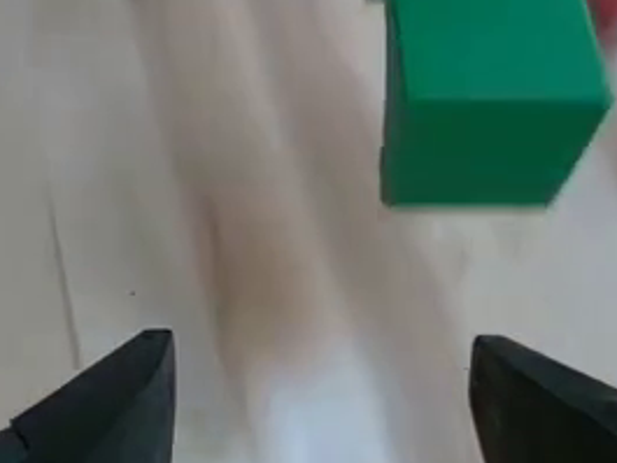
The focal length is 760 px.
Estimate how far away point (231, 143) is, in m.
0.28
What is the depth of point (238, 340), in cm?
24.9
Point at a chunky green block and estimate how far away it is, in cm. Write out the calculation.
Location: (497, 89)
Endpoints: (388, 27), (590, 25)
Size in the image = sqrt((590 - 388)^2 + (27 - 25)^2) = 202 px
Physical size ≈ 3.0 cm
Depth = focal length * physical size / size in the image = 760 * 3.0 / 202 = 11.3 cm
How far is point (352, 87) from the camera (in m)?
0.30
